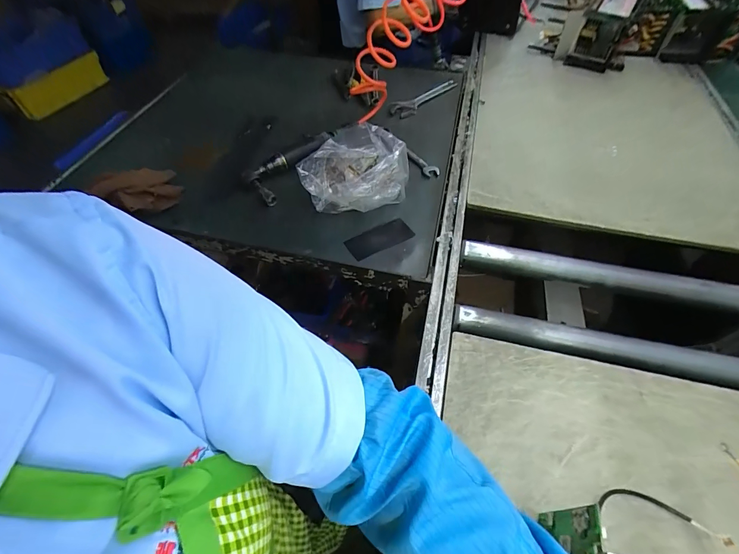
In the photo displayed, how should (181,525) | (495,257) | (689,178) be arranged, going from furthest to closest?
1. (689,178)
2. (495,257)
3. (181,525)

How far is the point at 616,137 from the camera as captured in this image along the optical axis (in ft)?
2.688

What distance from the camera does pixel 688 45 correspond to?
3.440 feet

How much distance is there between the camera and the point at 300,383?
21.8 centimetres

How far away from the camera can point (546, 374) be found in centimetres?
50.0

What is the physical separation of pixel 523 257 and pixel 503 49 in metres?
0.769

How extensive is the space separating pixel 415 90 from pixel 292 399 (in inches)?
35.38

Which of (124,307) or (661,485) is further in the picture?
(661,485)

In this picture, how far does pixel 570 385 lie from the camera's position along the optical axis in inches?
19.21

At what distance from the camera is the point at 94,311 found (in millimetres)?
149

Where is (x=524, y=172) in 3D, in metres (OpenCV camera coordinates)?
(0.342, -0.232, 0.784)

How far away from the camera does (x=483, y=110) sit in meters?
0.906

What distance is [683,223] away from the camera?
2.165 ft

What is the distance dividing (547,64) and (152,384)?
127.7 centimetres

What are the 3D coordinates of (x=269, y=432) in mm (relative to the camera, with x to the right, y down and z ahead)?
(-58, 91, 208)

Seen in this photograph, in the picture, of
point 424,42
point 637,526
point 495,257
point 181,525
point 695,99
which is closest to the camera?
point 181,525

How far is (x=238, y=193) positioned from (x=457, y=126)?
0.520 m

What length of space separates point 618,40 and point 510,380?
105.3cm

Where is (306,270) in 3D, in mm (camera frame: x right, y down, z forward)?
(-177, -19, 1000)

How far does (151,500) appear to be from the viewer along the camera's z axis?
15.1 centimetres

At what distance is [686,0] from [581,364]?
3.905 feet

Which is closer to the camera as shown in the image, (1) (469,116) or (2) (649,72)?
(1) (469,116)

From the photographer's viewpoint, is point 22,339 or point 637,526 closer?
point 22,339
